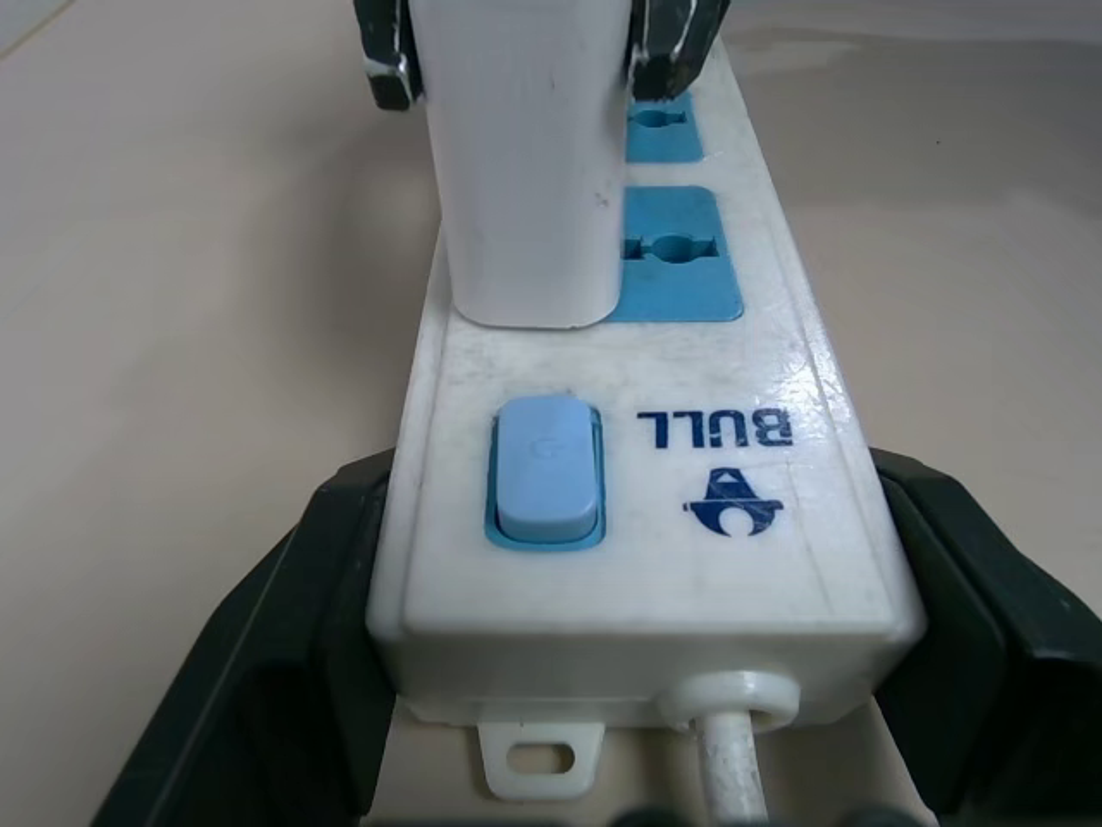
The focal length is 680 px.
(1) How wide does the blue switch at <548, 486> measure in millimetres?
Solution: 11 millimeters
